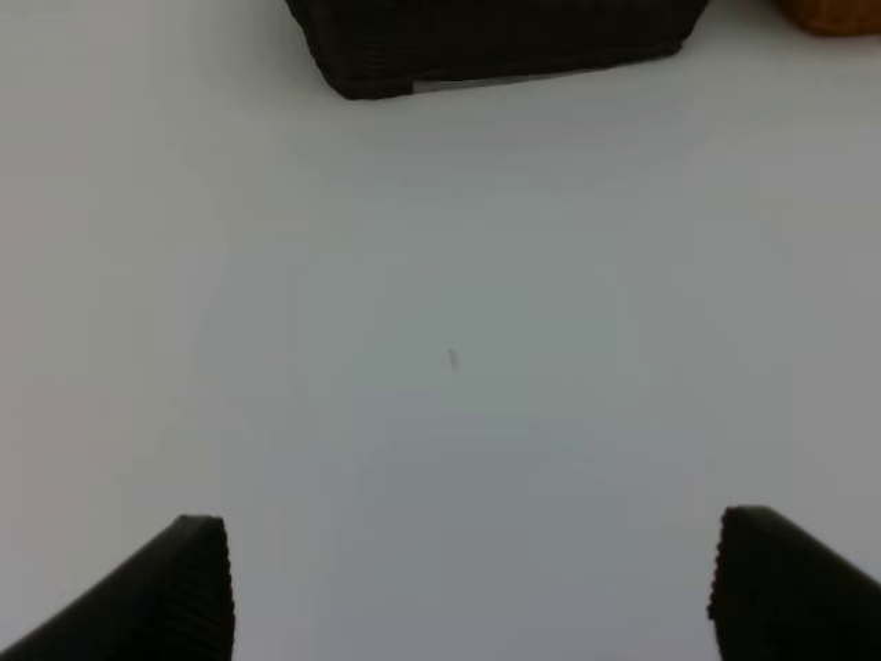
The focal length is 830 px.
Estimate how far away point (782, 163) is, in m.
0.513
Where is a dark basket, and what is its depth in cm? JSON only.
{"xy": [482, 47], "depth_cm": 50.7}
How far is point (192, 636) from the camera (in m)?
0.107
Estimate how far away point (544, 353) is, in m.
0.436
